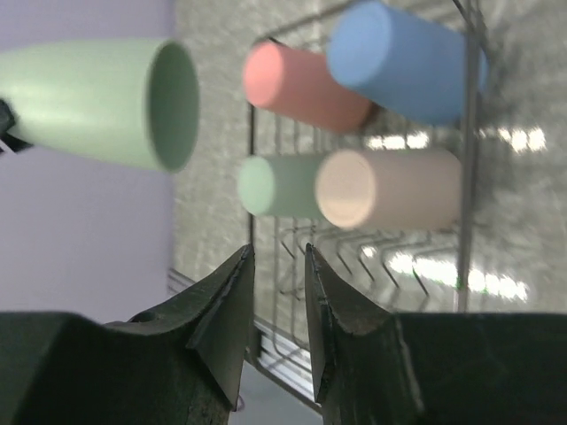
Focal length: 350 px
What is the depth value of pixel 421,120? Answer in millimetres. Answer in JSON.
Answer:
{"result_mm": 331}
depth from camera for pixel 384,24
Answer in millimetres. Answer in JSON.
Answer:
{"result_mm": 235}
Taking depth into account, what's the distance between pixel 306,224 and pixel 384,24? Answer in millimetres. Answer in JSON.
Answer:
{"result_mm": 324}
Quick one: depth of pixel 455,237? Answer in millimetres. Answer in JSON.
Answer:
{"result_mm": 358}
Estimate depth: pixel 306,224. Answer in millimetres. Answer in JSON.
Answer:
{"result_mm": 521}
